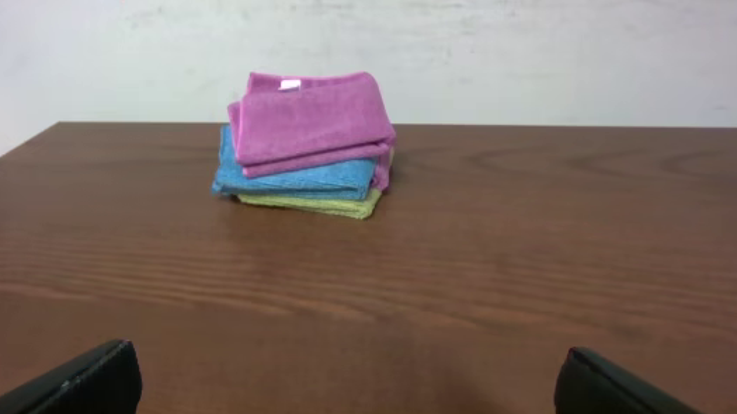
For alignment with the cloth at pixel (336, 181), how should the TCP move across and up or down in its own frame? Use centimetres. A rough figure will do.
Move 1 centimetre left and 9 centimetres down.

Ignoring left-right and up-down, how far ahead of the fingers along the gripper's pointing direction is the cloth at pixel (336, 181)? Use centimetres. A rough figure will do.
I'd say 31 centimetres.

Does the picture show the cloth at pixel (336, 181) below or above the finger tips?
In the picture, the cloth at pixel (336, 181) is above the finger tips.

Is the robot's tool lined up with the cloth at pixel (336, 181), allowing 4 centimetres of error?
No.

